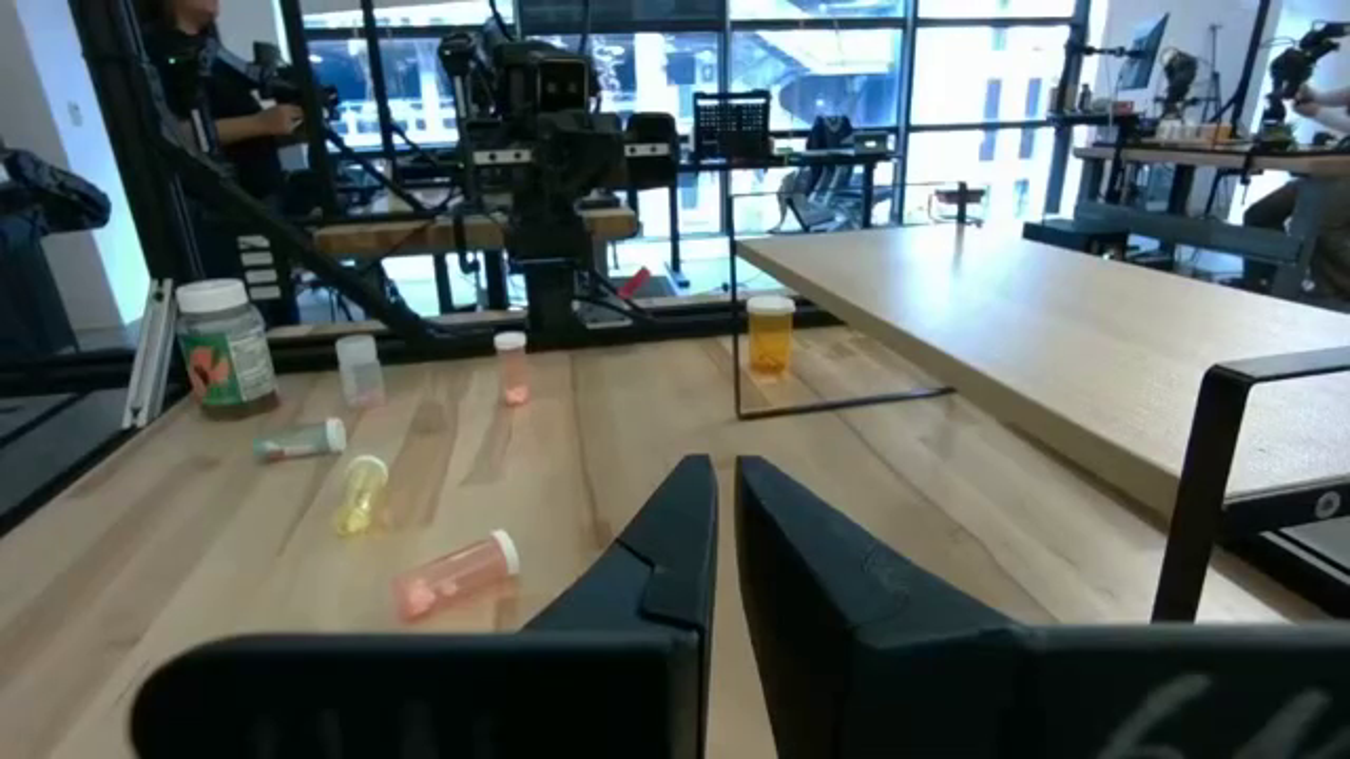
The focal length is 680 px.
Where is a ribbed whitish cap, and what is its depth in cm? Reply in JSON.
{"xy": [766, 304], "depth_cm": 64.5}
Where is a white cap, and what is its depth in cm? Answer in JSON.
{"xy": [214, 296], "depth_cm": 56.5}
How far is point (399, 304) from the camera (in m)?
0.71
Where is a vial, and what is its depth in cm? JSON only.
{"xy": [479, 566], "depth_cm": 36.6}
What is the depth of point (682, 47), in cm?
397.4
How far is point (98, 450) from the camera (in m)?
0.55
